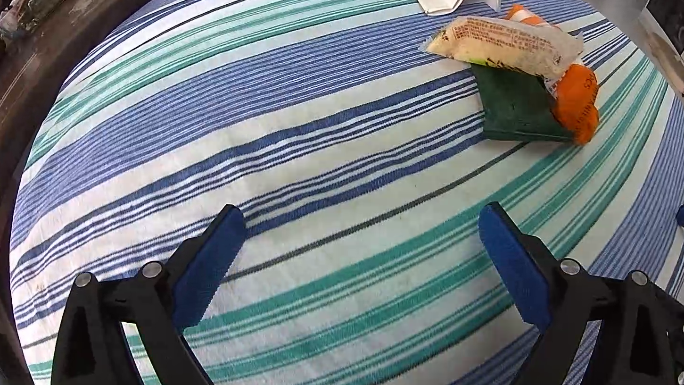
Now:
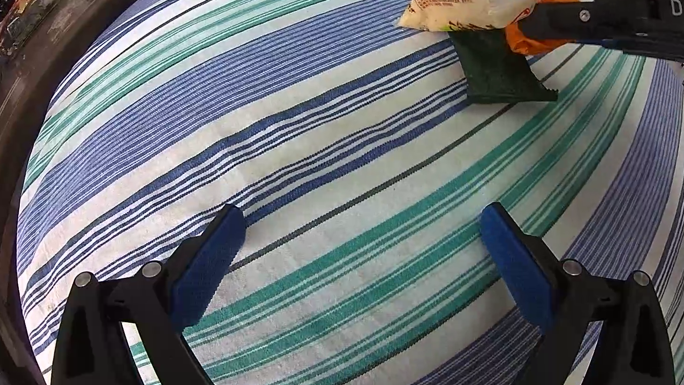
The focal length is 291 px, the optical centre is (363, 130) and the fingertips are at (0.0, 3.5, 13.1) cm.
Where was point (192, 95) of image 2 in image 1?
[206, 98]
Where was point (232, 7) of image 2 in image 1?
[255, 13]
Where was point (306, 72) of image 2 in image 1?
[323, 89]
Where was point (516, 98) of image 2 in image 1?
[532, 136]
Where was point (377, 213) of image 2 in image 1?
[381, 240]
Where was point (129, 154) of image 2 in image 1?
[136, 150]
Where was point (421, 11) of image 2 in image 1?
[454, 40]
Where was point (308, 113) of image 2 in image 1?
[321, 132]
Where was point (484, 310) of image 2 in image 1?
[477, 346]
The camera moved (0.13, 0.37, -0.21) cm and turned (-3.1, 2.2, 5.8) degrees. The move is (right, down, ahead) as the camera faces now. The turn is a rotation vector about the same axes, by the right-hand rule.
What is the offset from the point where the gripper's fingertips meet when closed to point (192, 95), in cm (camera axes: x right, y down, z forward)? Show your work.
In image 1: (206, 98)
Lens distortion: too large to triangulate
Estimated depth: about 14.9 cm
Right of the camera: about -10.0 cm
Down from the camera: about -2.0 cm
Offset = (right, down, depth) - fingertips = (-10.0, -2.0, 14.9) - (0.0, 3.5, 13.1) = (-10.0, -5.5, 1.8) cm
Would closing now pinch that exact spot? no
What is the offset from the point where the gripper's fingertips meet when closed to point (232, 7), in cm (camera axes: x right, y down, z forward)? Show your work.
In image 1: (255, 13)
Lens distortion: too large to triangulate
Estimated depth: about 19.7 cm
Right of the camera: about -10.2 cm
Down from the camera: about -9.6 cm
Offset = (right, down, depth) - fingertips = (-10.2, -9.6, 19.7) - (0.0, 3.5, 13.1) = (-10.2, -13.1, 6.6) cm
Would closing now pinch that exact spot? no
